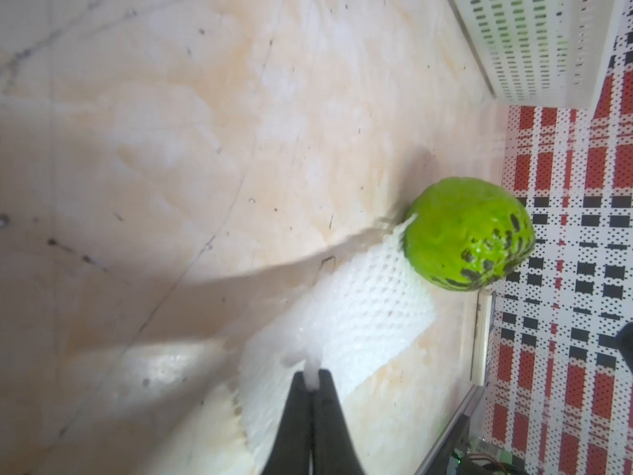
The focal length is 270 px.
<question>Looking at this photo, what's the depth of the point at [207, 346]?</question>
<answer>roughly 9.2 cm</answer>
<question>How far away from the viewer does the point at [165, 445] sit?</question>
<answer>roughly 8.4 cm</answer>
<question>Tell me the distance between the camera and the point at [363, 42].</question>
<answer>roughly 14.3 cm</answer>
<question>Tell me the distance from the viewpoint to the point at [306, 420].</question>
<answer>roughly 7.2 cm</answer>
